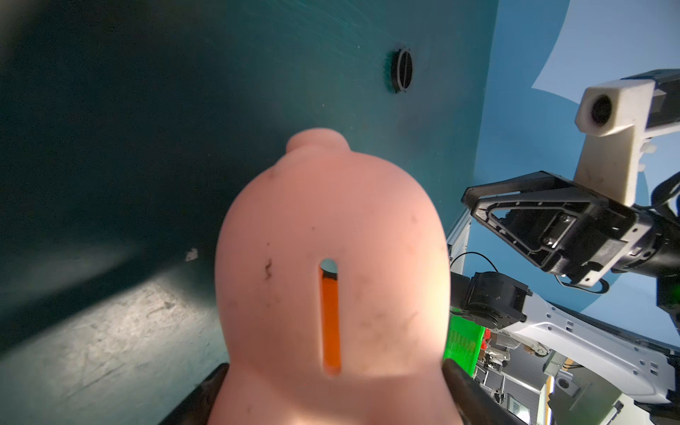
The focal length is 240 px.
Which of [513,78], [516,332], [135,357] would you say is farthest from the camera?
[513,78]

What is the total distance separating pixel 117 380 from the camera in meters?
0.11

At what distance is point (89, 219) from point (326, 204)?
0.09 metres

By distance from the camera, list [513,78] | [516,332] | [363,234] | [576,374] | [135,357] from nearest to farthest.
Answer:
[363,234] → [135,357] → [516,332] → [513,78] → [576,374]

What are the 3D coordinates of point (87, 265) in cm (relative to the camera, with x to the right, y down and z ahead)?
(-9.7, 1.6, 9.2)

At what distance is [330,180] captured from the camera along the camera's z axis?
0.245 ft

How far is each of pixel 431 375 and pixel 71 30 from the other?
158 mm

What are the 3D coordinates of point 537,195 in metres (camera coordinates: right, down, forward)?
(0.182, -0.022, 0.215)

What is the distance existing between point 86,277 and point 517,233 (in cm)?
30.4

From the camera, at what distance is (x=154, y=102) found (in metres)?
0.10

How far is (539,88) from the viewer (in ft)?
1.50

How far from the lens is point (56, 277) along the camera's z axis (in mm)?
86

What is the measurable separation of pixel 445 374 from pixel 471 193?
0.19m

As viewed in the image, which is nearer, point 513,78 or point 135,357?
point 135,357

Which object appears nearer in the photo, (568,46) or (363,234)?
(363,234)

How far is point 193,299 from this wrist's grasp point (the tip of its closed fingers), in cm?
8.4

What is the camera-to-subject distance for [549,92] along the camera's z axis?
453 millimetres

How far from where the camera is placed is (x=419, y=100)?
0.28 m

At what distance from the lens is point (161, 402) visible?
0.416ft

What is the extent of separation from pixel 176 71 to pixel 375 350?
12.8cm

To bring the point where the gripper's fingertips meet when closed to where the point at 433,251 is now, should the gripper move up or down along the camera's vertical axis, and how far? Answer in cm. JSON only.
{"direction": "up", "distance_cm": 4.1}

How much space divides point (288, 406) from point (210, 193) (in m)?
0.10

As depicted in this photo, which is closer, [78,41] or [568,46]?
[78,41]

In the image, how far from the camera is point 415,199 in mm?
78

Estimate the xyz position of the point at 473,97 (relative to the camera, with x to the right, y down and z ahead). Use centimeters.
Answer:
(25.2, -21.3, 43.8)

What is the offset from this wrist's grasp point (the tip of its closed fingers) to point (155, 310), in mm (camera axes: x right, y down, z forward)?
(-87, -10, 19)

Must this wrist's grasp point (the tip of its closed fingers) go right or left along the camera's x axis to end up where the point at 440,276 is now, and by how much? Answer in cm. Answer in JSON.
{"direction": "right", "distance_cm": 3.5}
